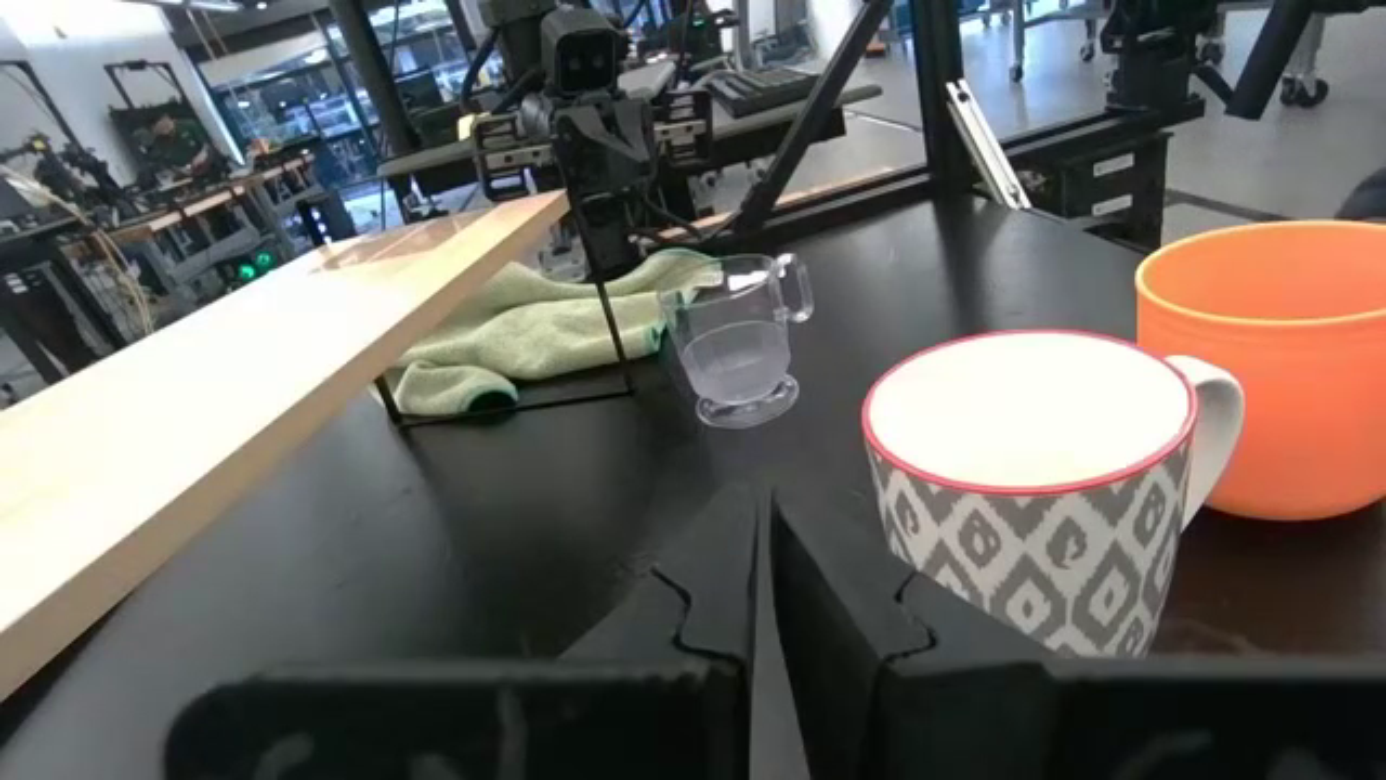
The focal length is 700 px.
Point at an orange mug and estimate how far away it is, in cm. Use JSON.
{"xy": [1259, 293], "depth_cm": 27.8}
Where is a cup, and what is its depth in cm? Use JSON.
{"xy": [1051, 440], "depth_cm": 17.4}
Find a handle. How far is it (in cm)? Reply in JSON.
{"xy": [1215, 382], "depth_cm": 20.0}
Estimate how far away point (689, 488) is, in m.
0.384
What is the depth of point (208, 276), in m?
4.410
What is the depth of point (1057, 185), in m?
0.748
